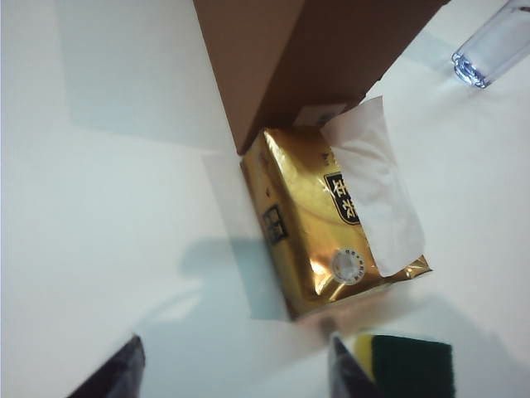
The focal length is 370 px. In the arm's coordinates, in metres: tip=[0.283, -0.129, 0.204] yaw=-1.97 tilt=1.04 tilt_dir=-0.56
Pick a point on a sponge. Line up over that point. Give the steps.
Sponge: pixel (409, 368)
Going straight down, the gripper lands at: (181, 387)
Gap right in the image ≈ 0.158 m
Gap up in the image ≈ 0.017 m
Image right, in the arm's axes = (cos(yaw), sin(yaw)) = (cos(-1.97), sin(-1.97)) = (-0.389, -0.921)
Image up, in the arm's axes = (-sin(yaw), cos(yaw)) = (0.921, -0.389)
Move = gap right × image right + gap up × image up = 0.158 × (-0.389, -0.921) + 0.017 × (0.921, -0.389) = (-0.046, -0.152) m
Target = tip + move = (0.283, -0.129) + (-0.046, -0.152) = (0.237, -0.281) m
Length of the move = √((-0.046)² + (-0.152)²) = 0.159 m
Lined up to begin with (within 0.02 m)? 0.159 ≥ 0.02, so no
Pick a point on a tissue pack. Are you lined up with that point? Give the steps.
Tissue pack: pixel (319, 248)
Going straight down, the gripper lands at: (181, 387)
Gap right in the image ≈ 0.076 m
Gap up in the image ≈ 0.084 m
Image right, in the arm's axes = (cos(yaw), sin(yaw)) = (cos(-1.97), sin(-1.97)) = (-0.389, -0.921)
Image up, in the arm's axes = (-sin(yaw), cos(yaw)) = (0.921, -0.389)
Move = gap right × image right + gap up × image up = 0.076 × (-0.389, -0.921) + 0.084 × (0.921, -0.389) = (0.048, -0.103) m
Target = tip + move = (0.283, -0.129) + (0.048, -0.103) = (0.331, -0.232) m
Length of the move = √(0.048² + (-0.103)²) = 0.114 m
Lined up (within 0.02 m)? 0.114 ≥ 0.02, so no
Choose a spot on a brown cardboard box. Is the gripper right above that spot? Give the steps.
Brown cardboard box: pixel (284, 55)
Going straight down, the gripper lands at: (181, 387)
Gap right in the image ≈ 0.027 m
Gap up in the image ≈ 0.171 m
Image right, in the arm's axes = (cos(yaw), sin(yaw)) = (cos(-1.97), sin(-1.97)) = (-0.389, -0.921)
Image up, in the arm's axes = (-sin(yaw), cos(yaw)) = (0.921, -0.389)
Move = gap right × image right + gap up × image up = 0.027 × (-0.389, -0.921) + 0.171 × (0.921, -0.389) = (0.147, -0.091) m
Target = tip + move = (0.283, -0.129) + (0.147, -0.091) = (0.430, -0.220) m
Length of the move = √(0.147² + (-0.091)²) = 0.173 m
Lined up (within 0.02 m)? 0.173 ≥ 0.02, so no
